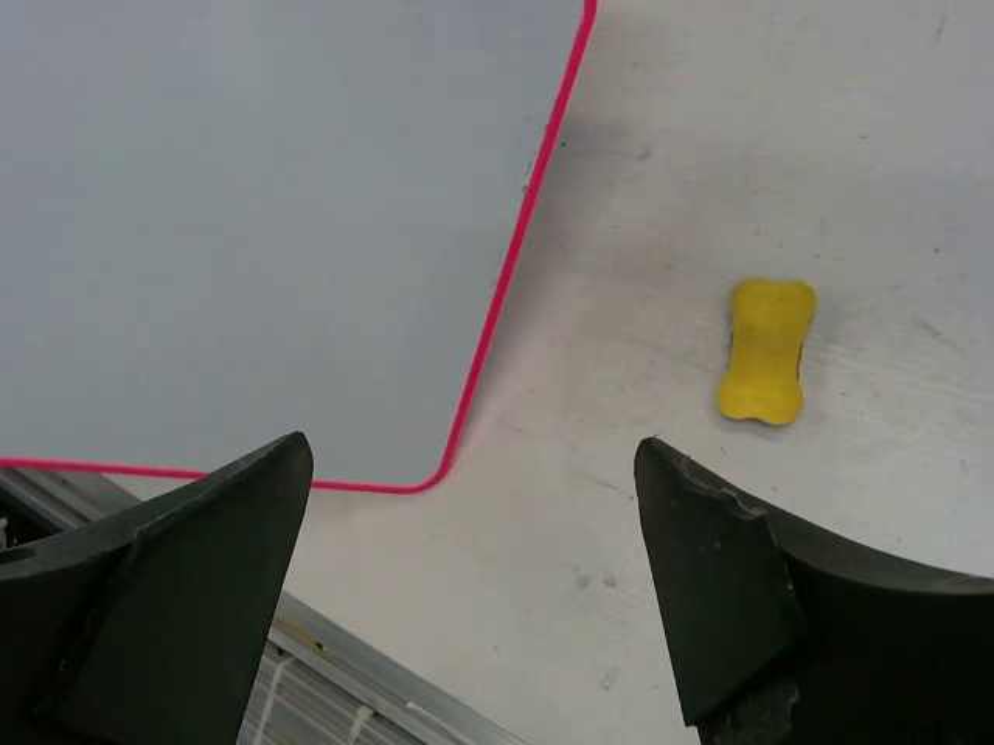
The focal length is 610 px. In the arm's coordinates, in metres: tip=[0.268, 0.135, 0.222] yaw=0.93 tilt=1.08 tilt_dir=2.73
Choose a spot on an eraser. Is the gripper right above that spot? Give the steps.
Eraser: at (768, 349)
Where the gripper would land: (632, 464)
Offset right in the picture ≈ 0.073 m
Offset up in the picture ≈ 0.057 m
Picture right, in the arm's axes = (cos(yaw), sin(yaw)) = (cos(0.93), sin(0.93)) = (0.598, 0.802)
Picture up, in the arm's axes = (-sin(yaw), cos(yaw)) = (-0.802, 0.598)
Move = offset right * picture right + offset up * picture up = 0.073 * (0.598, 0.802) + 0.057 * (-0.802, 0.598) = (-0.002, 0.093) m
Target = tip + move = (0.268, 0.135) + (-0.002, 0.093) = (0.266, 0.228) m
Length of the move = sqrt((-0.002)^2 + 0.093^2) = 0.093 m
Lined up (within 0.02 m)? 0.093 >= 0.02, so no
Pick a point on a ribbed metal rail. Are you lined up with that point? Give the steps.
Ribbed metal rail: at (357, 683)
Where the gripper would land: (632, 464)
Offset right in the picture ≈ -0.184 m
Offset up in the picture ≈ -0.143 m
Picture right, in the arm's axes = (cos(yaw), sin(yaw)) = (cos(0.93), sin(0.93)) = (0.598, 0.802)
Picture up, in the arm's axes = (-sin(yaw), cos(yaw)) = (-0.802, 0.598)
Move = offset right * picture right + offset up * picture up = -0.184 * (0.598, 0.802) + (-0.143) * (-0.802, 0.598) = (0.005, -0.233) m
Target = tip + move = (0.268, 0.135) + (0.005, -0.233) = (0.273, -0.098) m
Length of the move = sqrt(0.005^2 + (-0.233)^2) = 0.233 m
Lined up (within 0.02 m)? 0.233 >= 0.02, so no
